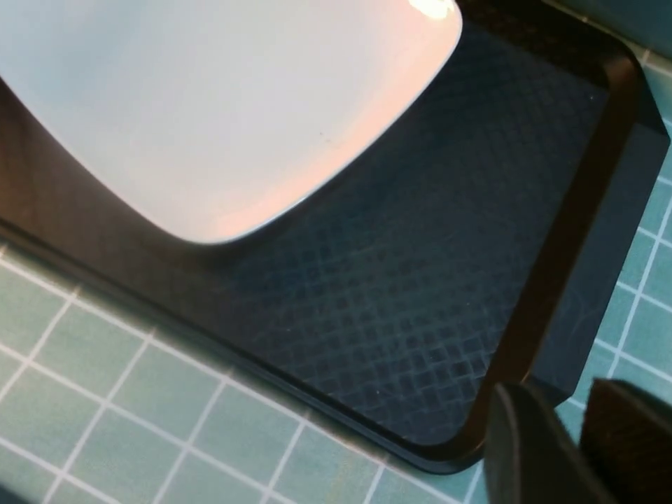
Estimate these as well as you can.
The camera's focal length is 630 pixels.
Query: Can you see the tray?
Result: Yes.
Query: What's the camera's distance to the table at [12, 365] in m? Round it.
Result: The depth is 0.33 metres.
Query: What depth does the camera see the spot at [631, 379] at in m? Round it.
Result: I'd estimate 0.37 metres.
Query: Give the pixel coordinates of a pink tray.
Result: I can't find the pink tray in this picture.
